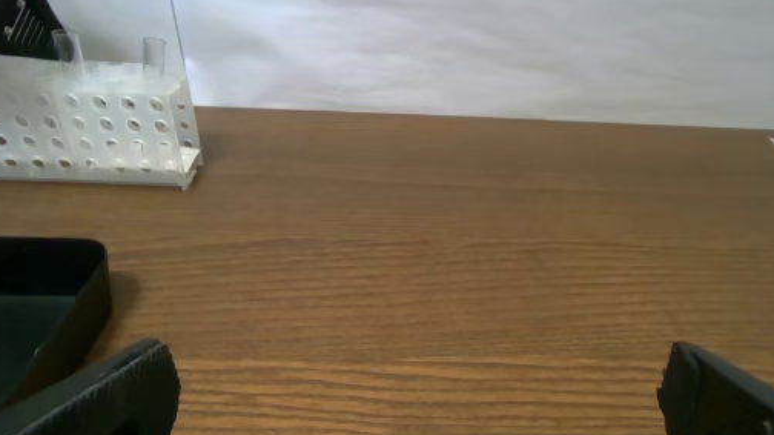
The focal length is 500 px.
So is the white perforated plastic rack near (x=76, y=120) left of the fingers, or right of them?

left

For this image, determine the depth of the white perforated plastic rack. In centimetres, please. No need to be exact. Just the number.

41

